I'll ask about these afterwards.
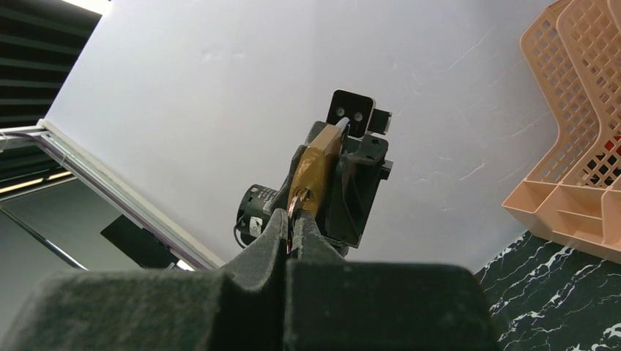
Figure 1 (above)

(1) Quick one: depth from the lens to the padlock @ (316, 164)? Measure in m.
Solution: 0.160
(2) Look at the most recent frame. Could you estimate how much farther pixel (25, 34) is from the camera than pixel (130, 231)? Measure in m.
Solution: 1.028
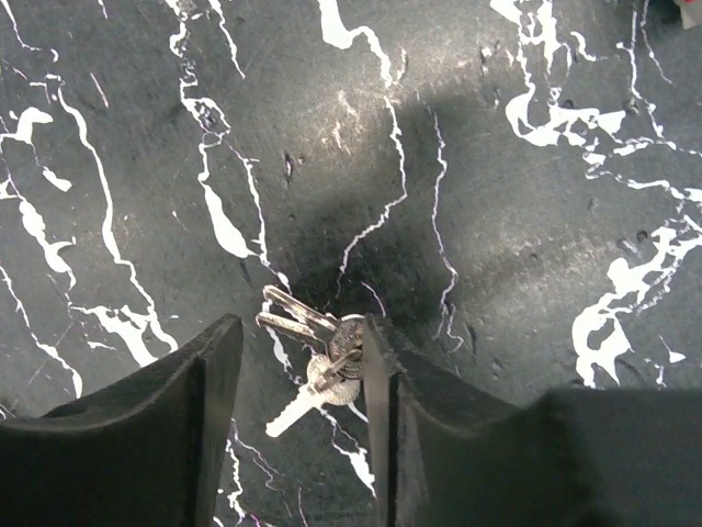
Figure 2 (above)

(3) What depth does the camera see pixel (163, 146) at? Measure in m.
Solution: 0.154
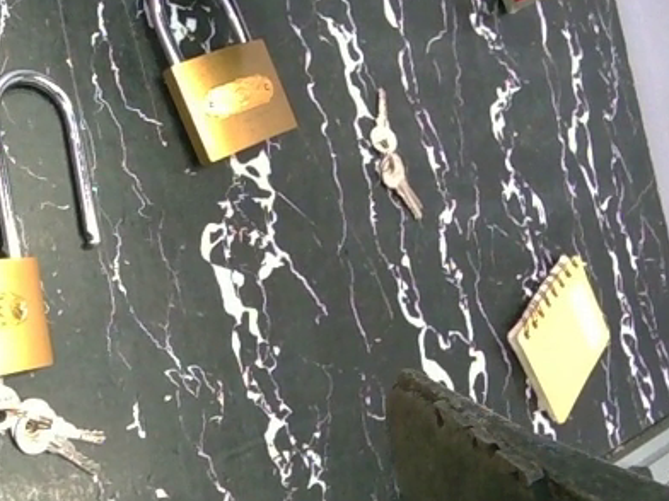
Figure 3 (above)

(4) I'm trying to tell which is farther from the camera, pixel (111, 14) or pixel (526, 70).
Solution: pixel (526, 70)
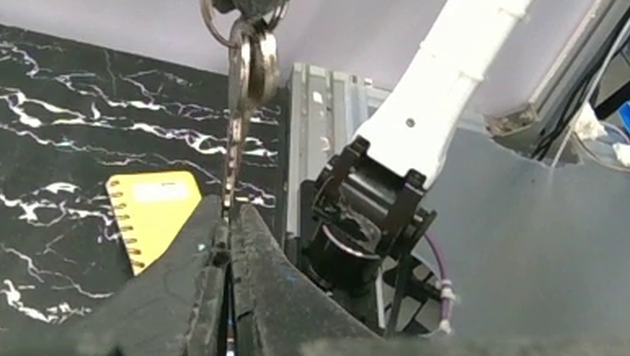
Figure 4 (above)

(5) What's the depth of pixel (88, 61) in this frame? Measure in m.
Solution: 0.735
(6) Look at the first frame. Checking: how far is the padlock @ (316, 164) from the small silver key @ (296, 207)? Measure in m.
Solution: 0.025
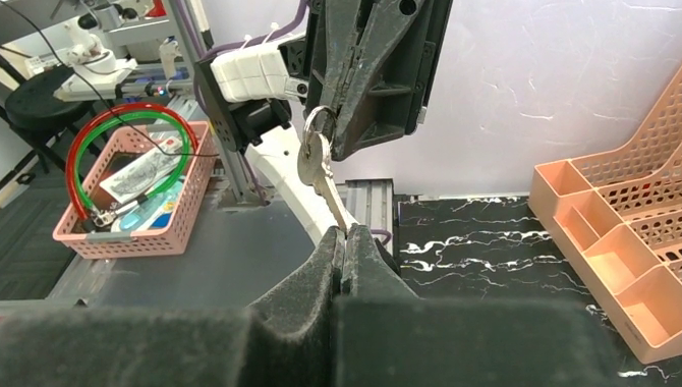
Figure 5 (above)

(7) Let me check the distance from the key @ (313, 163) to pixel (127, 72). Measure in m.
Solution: 1.321
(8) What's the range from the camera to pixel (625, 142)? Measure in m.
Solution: 0.775
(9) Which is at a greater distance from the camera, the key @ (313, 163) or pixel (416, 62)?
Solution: pixel (416, 62)
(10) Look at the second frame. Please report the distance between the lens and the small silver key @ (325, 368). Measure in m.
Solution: 0.167
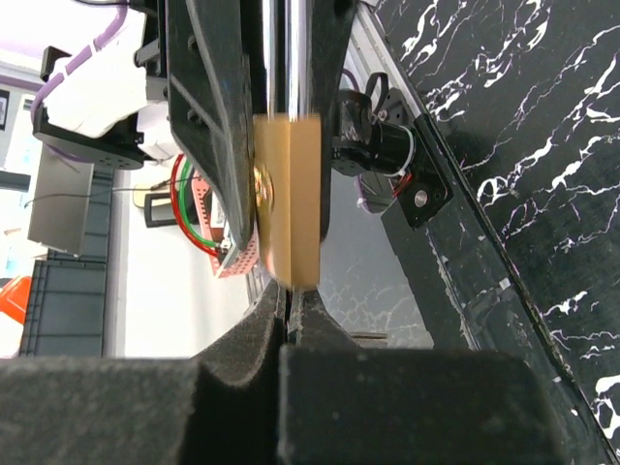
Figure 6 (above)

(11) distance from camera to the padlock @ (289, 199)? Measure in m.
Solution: 0.110
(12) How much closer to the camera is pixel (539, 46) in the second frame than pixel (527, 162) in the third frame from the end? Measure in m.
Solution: 0.710
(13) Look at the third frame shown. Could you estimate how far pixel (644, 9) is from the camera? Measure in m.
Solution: 0.776
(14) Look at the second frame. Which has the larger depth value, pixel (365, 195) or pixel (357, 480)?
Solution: pixel (357, 480)
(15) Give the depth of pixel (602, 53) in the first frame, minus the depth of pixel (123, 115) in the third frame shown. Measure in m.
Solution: 0.156
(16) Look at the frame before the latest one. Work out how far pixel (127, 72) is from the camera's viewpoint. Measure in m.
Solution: 1.298
